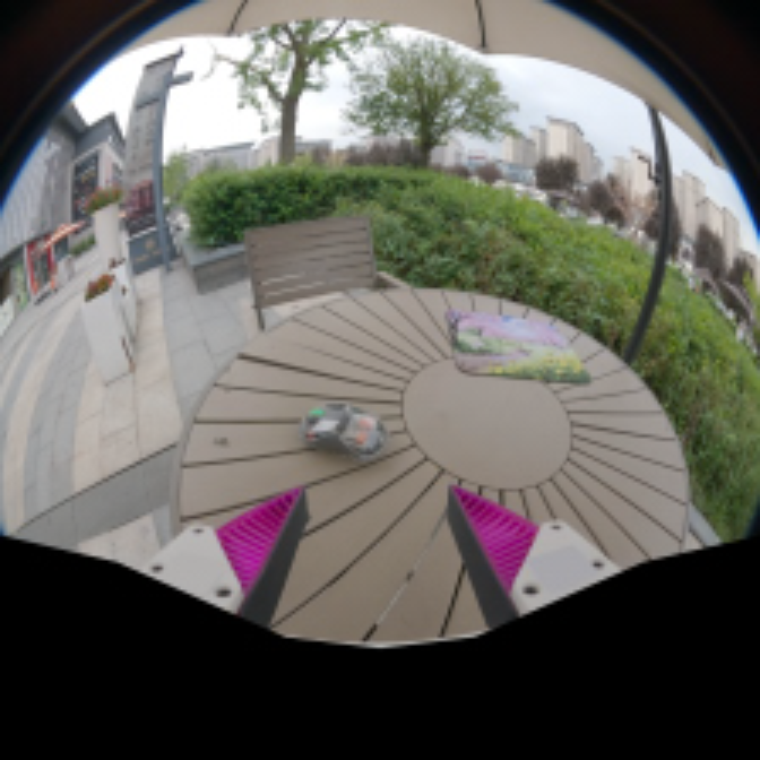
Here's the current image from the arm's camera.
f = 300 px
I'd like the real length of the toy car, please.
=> 10.0 cm
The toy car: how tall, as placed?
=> 2.9 cm
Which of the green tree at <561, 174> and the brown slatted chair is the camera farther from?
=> the green tree
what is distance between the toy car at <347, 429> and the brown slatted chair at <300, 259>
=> 88.3 cm
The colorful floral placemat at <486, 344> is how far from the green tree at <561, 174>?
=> 581.1 cm
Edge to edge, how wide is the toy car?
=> 5.0 cm
